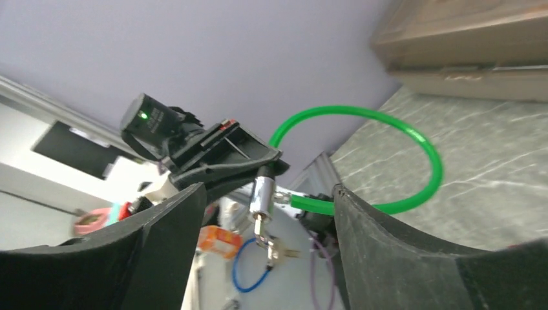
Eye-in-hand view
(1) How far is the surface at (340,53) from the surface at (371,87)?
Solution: ~6.0 inches
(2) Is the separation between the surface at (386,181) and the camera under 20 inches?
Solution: no
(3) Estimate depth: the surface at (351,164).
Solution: ~32.3 inches
